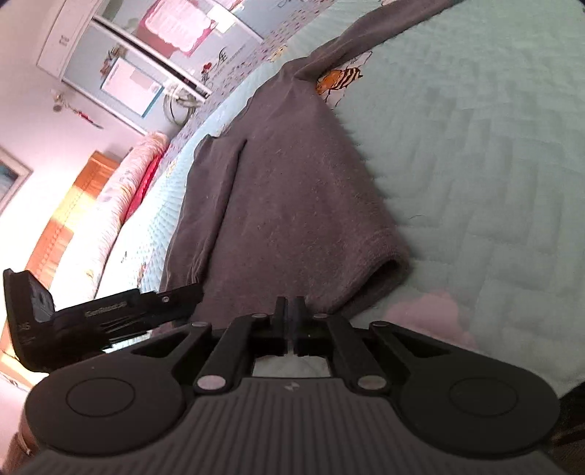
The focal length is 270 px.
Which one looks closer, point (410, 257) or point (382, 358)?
point (382, 358)

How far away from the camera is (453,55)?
0.177m

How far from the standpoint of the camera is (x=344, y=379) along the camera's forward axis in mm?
61

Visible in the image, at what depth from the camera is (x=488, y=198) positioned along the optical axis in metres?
0.116

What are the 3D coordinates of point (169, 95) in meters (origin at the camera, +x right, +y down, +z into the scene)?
(-1.202, -1.393, 2.183)

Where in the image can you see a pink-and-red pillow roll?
[124,190]

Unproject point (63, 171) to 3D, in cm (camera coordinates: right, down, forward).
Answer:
(-184.8, -55.7, 157.0)

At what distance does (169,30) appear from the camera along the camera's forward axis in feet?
5.542

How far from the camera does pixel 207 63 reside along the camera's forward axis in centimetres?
201.5

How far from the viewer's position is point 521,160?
105mm

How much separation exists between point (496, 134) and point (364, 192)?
9.6 centimetres

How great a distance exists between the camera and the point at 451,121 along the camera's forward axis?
15.4 cm

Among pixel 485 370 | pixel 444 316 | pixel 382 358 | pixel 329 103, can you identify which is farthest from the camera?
pixel 329 103

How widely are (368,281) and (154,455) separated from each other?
0.407 ft

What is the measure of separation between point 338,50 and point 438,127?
24.9 centimetres

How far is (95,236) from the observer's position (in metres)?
1.049

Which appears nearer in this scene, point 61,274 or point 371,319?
point 371,319

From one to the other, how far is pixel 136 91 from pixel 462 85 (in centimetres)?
286.3
